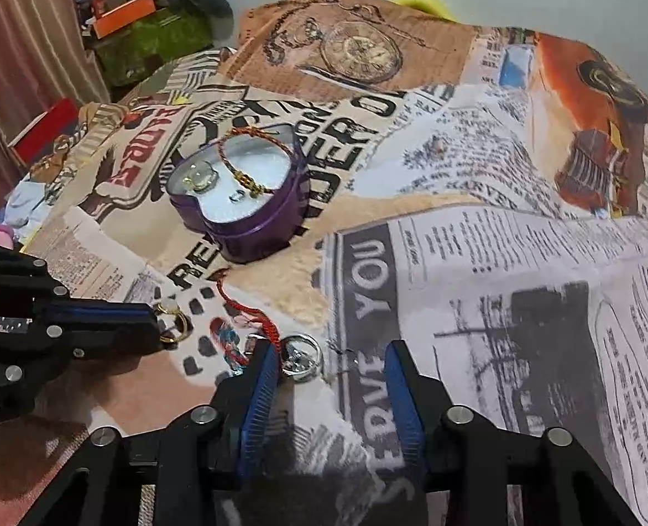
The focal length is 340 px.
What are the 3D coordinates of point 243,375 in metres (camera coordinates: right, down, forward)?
(-0.024, 0.033, 0.096)

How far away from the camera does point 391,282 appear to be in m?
0.150

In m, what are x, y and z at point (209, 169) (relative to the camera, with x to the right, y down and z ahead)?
(-0.084, -0.069, 0.236)

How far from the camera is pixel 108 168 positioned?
11.69 inches

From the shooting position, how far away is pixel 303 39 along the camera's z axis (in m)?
0.452

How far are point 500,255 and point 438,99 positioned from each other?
213 mm

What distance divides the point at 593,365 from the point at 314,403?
0.477 ft

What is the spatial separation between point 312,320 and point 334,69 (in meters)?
0.433

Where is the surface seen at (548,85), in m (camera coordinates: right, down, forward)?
(0.364, -0.290, 0.409)

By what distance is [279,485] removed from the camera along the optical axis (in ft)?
0.324

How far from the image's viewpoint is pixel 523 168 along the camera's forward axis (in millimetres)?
219

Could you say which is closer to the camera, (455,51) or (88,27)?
(455,51)

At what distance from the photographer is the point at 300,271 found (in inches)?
6.27

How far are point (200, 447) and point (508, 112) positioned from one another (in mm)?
360

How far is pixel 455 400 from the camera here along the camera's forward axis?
121mm

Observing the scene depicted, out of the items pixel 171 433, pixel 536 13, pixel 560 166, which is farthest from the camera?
pixel 536 13

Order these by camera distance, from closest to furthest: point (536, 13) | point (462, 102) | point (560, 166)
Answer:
point (560, 166), point (462, 102), point (536, 13)

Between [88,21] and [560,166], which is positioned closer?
[560,166]

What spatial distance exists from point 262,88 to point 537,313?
0.462m

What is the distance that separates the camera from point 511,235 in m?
0.167

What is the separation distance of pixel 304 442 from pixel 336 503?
1.02 inches

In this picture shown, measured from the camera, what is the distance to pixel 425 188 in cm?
20.4

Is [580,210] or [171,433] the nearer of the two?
[171,433]
